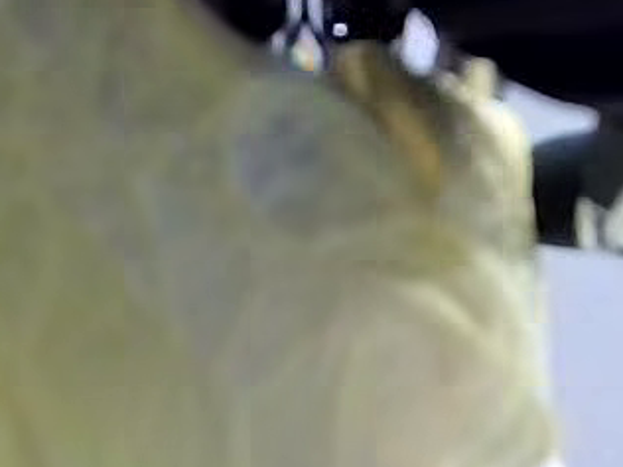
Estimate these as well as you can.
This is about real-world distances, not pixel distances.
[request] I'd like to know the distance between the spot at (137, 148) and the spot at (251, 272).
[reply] 2.4 centimetres
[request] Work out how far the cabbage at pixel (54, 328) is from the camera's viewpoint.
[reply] 8.0 centimetres
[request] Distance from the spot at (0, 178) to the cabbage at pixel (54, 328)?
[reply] 2.3 centimetres
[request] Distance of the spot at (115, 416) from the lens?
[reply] 7.9 centimetres
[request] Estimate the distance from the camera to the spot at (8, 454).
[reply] 7.7 centimetres
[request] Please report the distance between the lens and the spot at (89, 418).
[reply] 7.8 centimetres
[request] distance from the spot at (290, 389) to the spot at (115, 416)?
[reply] 2.4 centimetres
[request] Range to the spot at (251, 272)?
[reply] 8.5 centimetres
